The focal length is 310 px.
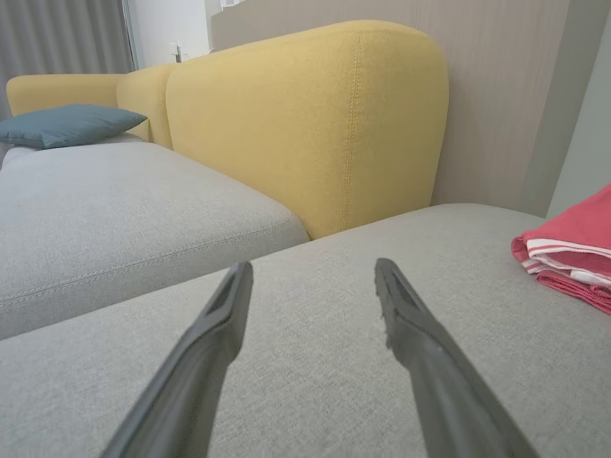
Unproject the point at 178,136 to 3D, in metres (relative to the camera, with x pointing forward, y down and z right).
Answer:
(1.294, -0.379, -0.519)

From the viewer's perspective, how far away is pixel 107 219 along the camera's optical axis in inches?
19.77

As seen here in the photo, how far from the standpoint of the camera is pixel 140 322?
0.837 feet

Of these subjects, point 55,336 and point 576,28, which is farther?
point 576,28

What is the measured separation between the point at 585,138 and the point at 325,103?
0.632 m

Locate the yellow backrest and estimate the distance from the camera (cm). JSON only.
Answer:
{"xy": [305, 120], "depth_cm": 60.5}

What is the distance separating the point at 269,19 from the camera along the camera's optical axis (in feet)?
3.683

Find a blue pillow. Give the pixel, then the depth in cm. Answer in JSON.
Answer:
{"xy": [63, 123], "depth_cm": 126.1}

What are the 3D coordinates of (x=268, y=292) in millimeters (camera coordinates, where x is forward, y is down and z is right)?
(288, 59, -35)

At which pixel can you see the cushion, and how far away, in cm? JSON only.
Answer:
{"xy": [317, 355], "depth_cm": 21.0}

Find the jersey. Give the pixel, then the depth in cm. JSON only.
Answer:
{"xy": [604, 236], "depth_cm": 27.4}

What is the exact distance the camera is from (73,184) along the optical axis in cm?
67.4

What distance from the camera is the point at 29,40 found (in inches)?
101.00

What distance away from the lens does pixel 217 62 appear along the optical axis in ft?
3.068

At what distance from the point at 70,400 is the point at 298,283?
18.9cm

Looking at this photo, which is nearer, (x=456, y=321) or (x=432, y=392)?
(x=432, y=392)

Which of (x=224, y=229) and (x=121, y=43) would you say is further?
(x=121, y=43)

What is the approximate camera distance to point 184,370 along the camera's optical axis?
65 mm

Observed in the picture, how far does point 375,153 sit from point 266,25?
869 mm

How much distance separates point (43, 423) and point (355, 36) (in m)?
0.609

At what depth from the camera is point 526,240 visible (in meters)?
0.310
